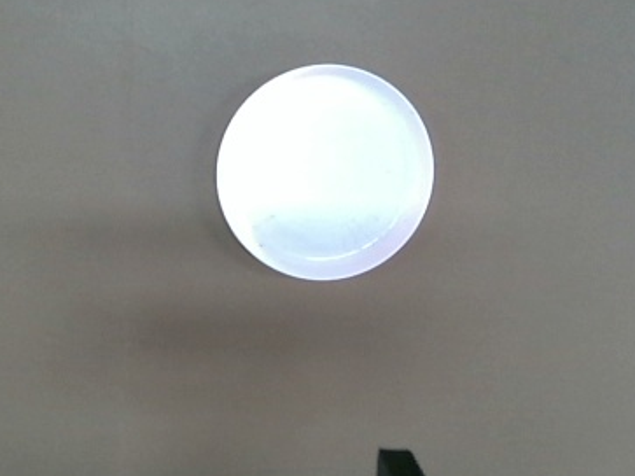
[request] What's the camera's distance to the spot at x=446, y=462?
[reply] Approximately 679 millimeters.
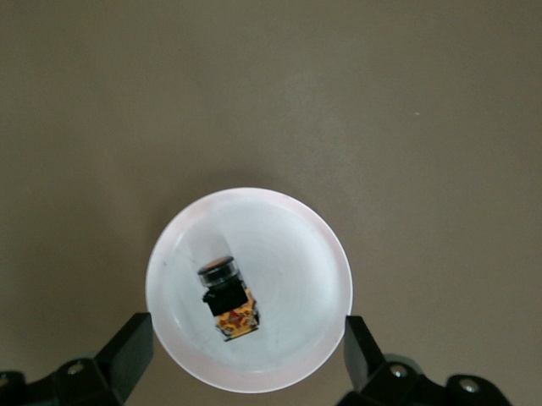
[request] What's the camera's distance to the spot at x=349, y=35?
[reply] Approximately 302 millimeters.
